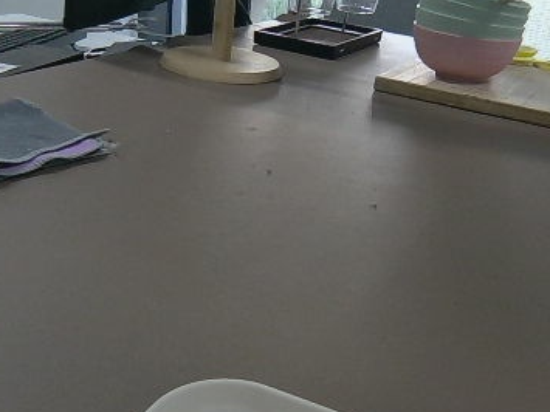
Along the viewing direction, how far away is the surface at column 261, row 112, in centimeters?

73.4 centimeters

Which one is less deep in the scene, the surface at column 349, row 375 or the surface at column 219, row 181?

the surface at column 349, row 375

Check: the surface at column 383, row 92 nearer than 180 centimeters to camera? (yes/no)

yes

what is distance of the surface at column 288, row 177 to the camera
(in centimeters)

57.2 centimeters

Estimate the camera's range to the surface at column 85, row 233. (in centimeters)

44.5 centimeters

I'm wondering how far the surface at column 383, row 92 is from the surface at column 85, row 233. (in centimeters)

51.2 centimeters

